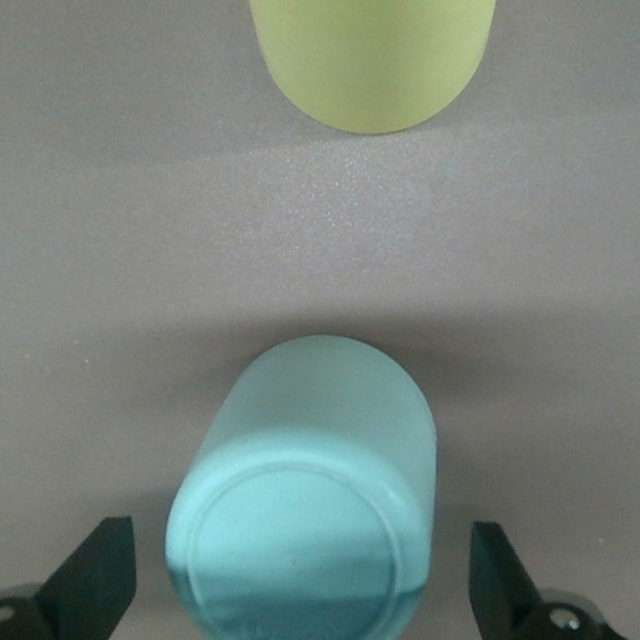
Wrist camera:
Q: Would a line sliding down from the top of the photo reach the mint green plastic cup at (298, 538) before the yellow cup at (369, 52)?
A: No.
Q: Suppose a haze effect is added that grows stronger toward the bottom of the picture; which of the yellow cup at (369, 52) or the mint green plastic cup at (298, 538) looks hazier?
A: The mint green plastic cup.
